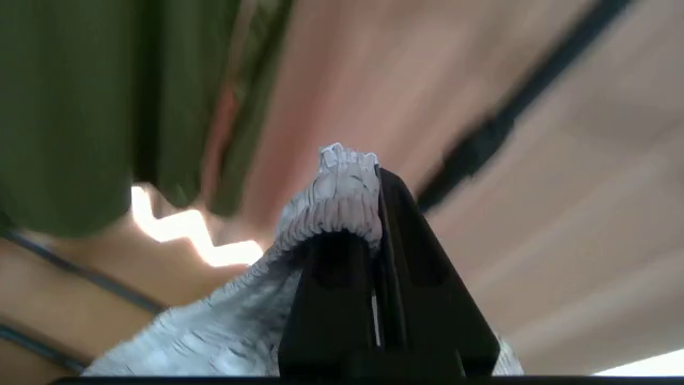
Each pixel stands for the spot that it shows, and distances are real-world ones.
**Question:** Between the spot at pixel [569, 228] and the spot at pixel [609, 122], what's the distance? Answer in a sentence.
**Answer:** The distance from the spot at pixel [569, 228] to the spot at pixel [609, 122] is 19.3 cm.

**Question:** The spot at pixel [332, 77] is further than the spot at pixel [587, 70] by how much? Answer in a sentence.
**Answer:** The spot at pixel [332, 77] sits deeper in the scene than the spot at pixel [587, 70], by 9.6 cm.

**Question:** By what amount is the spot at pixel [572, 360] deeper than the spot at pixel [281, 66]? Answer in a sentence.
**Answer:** The depth of the spot at pixel [572, 360] exceeds that of the spot at pixel [281, 66] by 25.7 cm.

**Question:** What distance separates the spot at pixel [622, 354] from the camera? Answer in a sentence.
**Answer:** The depth at the spot at pixel [622, 354] is 72.6 cm.

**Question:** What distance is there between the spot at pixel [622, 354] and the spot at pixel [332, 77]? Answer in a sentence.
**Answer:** The spot at pixel [622, 354] and the spot at pixel [332, 77] sit about 82.4 cm from each other.

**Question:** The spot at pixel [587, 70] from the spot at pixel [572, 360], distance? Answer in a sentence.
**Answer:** The direct distance between the spot at pixel [587, 70] and the spot at pixel [572, 360] works out to 68.5 cm.

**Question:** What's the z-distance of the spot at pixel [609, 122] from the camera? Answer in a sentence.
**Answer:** The range from the camera to the spot at pixel [609, 122] is 45.7 cm.

